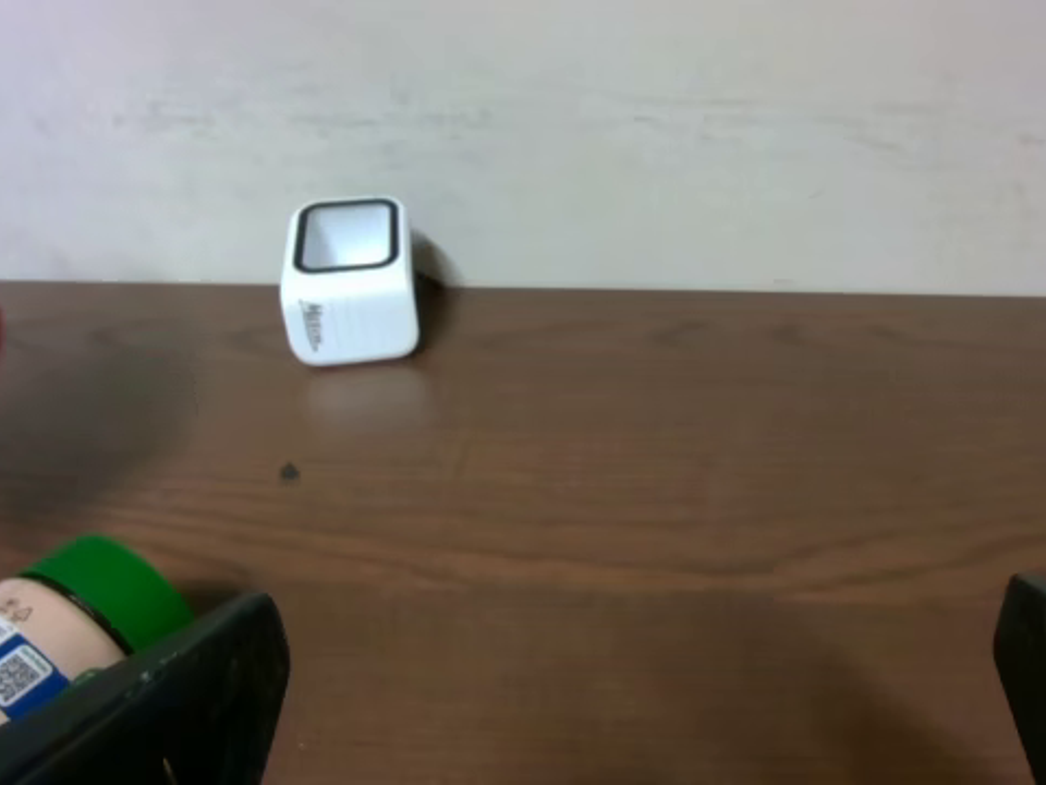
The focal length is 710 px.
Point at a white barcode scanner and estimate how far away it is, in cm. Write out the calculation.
Position in the image: (345, 275)
Edges: (279, 288), (411, 275)
Size in the image = √((411 - 279)² + (288 - 275)²) = 133 px
True size ≈ 8.6 cm
Distance = focal length · true size / size in the image = 710 · 8.6 / 133 = 45.9 cm
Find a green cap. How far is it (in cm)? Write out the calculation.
Position in the image: (94, 568)
Edges: (95, 614), (137, 555)
Size in the image = √((137 - 95)² + (614 - 555)²) = 72 px
True size ≈ 2.4 cm
Distance = focal length · true size / size in the image = 710 · 2.4 / 72 = 23.7 cm
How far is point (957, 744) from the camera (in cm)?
25.4
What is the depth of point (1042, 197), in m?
0.53
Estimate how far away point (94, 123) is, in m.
0.56
